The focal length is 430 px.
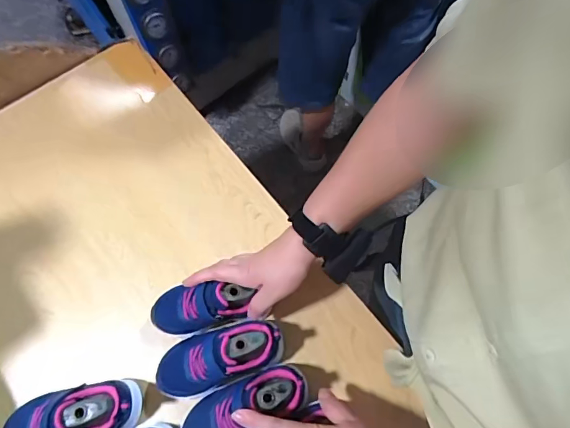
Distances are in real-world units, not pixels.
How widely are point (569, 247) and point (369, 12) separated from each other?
0.721 m

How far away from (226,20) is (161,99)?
0.774 m

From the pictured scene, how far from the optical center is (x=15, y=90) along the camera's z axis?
0.723 meters

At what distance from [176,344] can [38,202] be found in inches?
12.74

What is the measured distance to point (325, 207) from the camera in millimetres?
465

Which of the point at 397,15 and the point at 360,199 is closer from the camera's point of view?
the point at 360,199

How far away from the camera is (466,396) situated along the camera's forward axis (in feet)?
1.023

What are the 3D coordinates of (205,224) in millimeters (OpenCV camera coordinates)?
(-120, 15, 642)

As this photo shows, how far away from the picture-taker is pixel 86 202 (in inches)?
26.11

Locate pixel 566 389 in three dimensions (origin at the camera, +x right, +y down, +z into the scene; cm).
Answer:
(13.7, 8.5, 21.4)

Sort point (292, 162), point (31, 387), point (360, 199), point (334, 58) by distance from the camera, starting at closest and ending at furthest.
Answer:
1. point (360, 199)
2. point (31, 387)
3. point (334, 58)
4. point (292, 162)

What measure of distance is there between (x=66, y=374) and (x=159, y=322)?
143mm

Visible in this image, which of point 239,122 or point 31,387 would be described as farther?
point 239,122

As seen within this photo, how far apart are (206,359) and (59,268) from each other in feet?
0.869

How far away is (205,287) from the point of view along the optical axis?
0.520 meters

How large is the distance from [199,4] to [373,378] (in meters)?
1.124

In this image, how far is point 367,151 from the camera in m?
0.418

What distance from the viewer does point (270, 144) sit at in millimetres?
1554

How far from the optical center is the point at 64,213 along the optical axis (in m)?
0.657

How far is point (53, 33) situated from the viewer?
173.1cm

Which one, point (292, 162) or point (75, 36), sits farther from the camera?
point (75, 36)

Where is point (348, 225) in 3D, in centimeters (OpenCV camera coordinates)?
(7.0, 1.3, 47.4)

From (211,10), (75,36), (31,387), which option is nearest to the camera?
(31,387)
